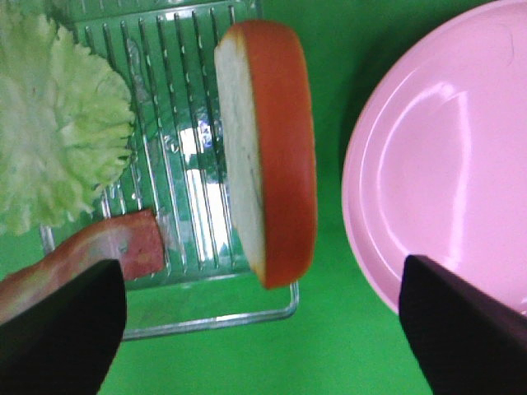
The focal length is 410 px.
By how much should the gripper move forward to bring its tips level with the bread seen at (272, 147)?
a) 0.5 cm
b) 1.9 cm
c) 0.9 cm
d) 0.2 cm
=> b) 1.9 cm
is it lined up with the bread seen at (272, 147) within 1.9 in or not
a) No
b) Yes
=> b) Yes
